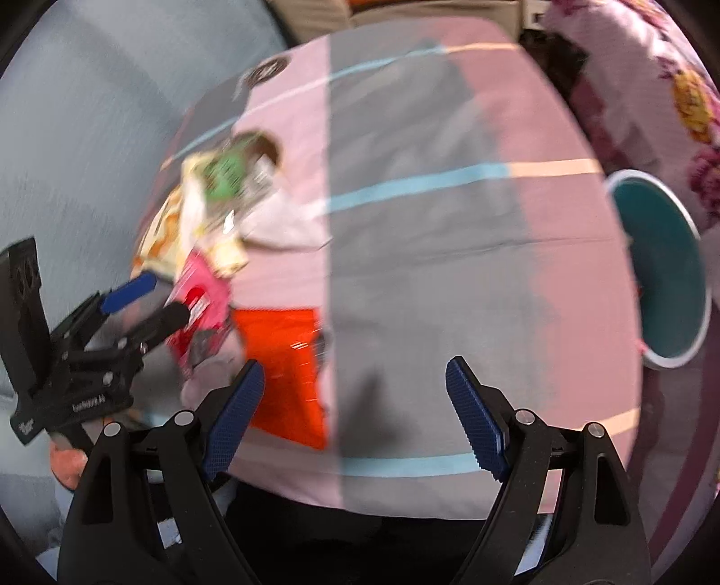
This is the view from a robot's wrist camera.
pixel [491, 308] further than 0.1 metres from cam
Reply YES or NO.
YES.
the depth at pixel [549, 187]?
Depth: 0.170 metres.
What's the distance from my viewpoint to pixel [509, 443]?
Somewhere near 0.064 metres.
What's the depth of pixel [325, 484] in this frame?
About 0.175 metres.
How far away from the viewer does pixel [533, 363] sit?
0.152 metres or so.
